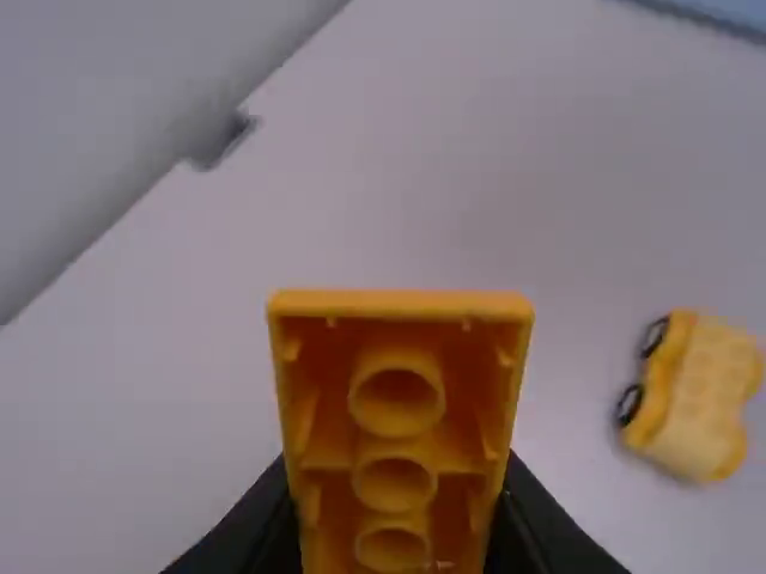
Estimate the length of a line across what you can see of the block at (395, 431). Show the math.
True span ≈ 3.1 cm
Endpoints: (283, 431), (511, 431)
Span in pixels = 511 − 283 = 228 px
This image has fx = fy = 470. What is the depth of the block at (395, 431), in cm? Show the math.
Distance = focal length × true span / span in pixels = 470 × 3.1 / 228 = 6.4 cm
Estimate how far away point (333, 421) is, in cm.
6.9
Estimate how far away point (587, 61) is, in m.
0.42
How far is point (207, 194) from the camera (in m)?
0.37
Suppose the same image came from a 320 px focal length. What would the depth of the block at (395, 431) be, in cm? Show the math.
Distance = focal length × true span / span in pixels = 320 × 3.1 / 228 = 4.4 cm
